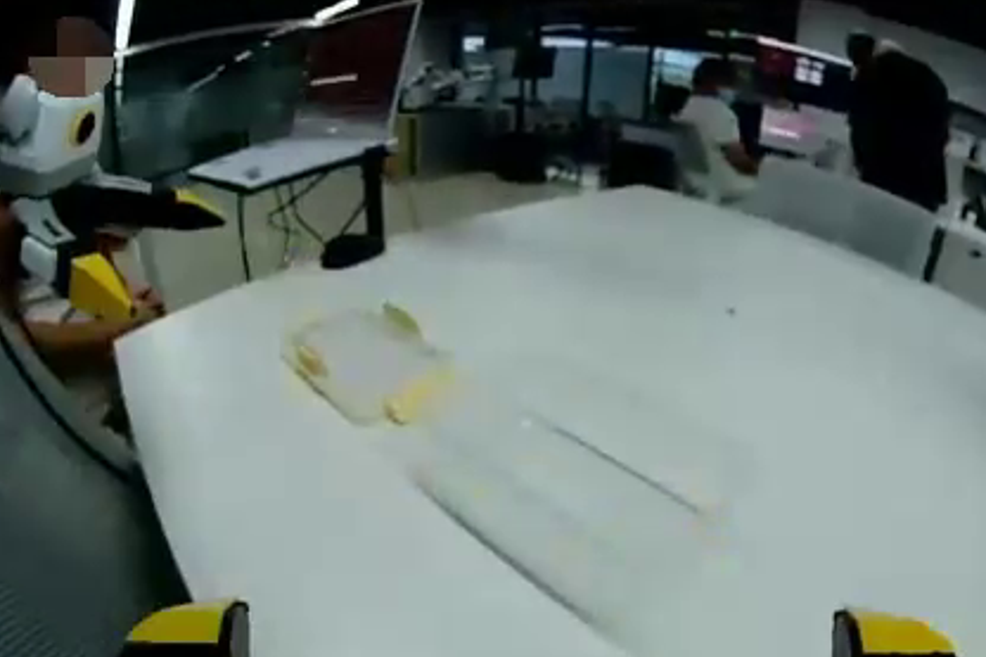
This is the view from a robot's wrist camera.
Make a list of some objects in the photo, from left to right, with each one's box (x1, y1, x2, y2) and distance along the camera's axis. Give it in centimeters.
- computer monitor: [294, 0, 420, 135], 69.5 cm
- small black object: [320, 235, 384, 270], 63.1 cm
- computer monitor: [514, 45, 557, 81], 431.7 cm
- grey mesh chair: [742, 157, 856, 244], 96.7 cm
- grey mesh chair: [834, 176, 936, 278], 86.0 cm

